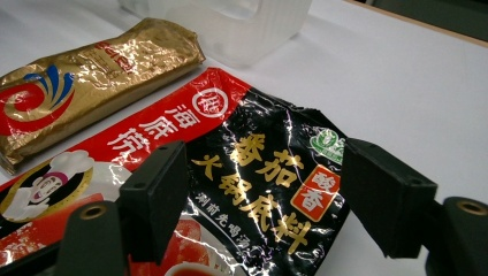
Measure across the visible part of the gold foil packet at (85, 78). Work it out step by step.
Real span ≈ 6.2 cm
Edge pixels: (69, 50), (107, 115)
Apparent span = √((107 - 69)² + (115 - 50)²) = 75 px
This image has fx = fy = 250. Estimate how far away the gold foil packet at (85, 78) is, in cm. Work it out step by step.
Depth = focal length × real span / apparent span = 250 × 6.2 / 75 = 20.7 cm
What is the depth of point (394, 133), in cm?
21.6
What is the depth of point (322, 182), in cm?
14.2
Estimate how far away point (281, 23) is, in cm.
25.2
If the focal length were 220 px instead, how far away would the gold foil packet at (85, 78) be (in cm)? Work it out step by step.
Depth = focal length × real span / apparent span = 220 × 6.2 / 75 = 18.2 cm
